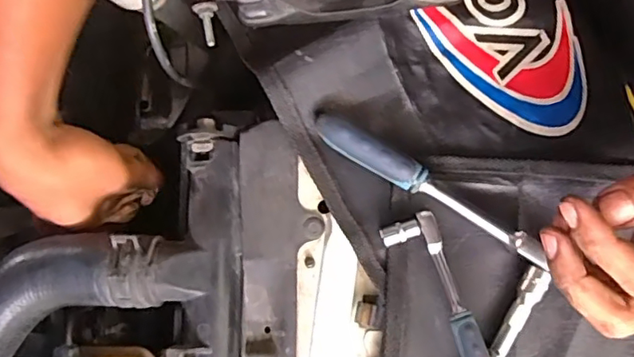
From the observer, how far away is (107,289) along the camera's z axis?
367mm

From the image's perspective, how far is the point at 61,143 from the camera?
0.346 meters

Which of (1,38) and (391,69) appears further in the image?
(391,69)

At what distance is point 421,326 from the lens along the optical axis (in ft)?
1.201

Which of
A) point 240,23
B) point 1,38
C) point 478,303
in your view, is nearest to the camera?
point 1,38

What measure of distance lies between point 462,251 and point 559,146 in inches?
4.04

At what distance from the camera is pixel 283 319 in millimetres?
374

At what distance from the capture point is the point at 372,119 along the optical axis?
0.392 m

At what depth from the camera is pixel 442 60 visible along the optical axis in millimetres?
403

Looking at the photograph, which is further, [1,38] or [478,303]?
[478,303]

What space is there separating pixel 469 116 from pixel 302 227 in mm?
142

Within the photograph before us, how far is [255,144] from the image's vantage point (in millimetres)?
388

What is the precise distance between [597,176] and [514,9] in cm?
13.1

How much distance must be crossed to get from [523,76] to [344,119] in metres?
0.137

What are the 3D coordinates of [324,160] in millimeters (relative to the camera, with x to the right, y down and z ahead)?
(6, -13, 384)

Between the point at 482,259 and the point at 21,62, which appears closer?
the point at 21,62

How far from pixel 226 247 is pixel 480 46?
9.03 inches

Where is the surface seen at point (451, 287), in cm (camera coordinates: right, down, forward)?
(8.7, 7.0, 35.4)

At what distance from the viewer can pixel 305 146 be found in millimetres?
384

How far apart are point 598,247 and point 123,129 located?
49.7 centimetres

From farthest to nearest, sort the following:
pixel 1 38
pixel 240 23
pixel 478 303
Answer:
pixel 240 23, pixel 478 303, pixel 1 38

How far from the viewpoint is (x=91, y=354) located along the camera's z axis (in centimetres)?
38.5

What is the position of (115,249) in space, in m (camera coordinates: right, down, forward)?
(-0.131, 0.046, 0.369)
